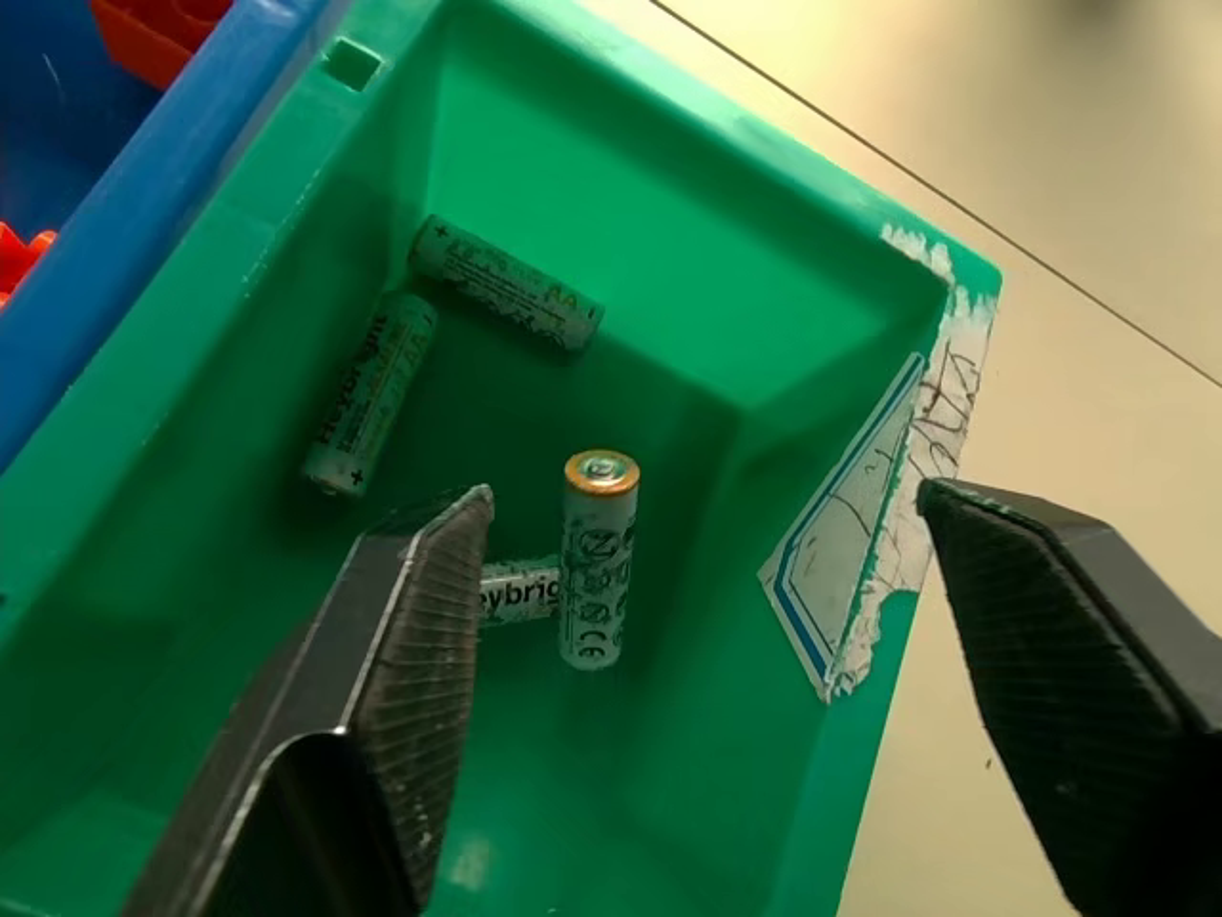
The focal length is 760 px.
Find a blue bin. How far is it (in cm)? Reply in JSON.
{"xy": [111, 172], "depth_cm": 10.9}
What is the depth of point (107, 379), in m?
0.10
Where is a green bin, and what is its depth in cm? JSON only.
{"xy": [757, 291], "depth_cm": 17.1}
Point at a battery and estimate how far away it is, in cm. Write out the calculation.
Pixel: (451, 256)
Edges: (417, 238), (595, 332)
Span in pixels = √((595 − 417)² + (332 − 238)²) = 201 px
True span ≈ 5.0 cm
Depth = focal length × true span / span in pixels = 760 × 5.0 / 201 = 18.9 cm
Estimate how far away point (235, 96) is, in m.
0.12
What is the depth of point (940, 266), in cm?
14.5
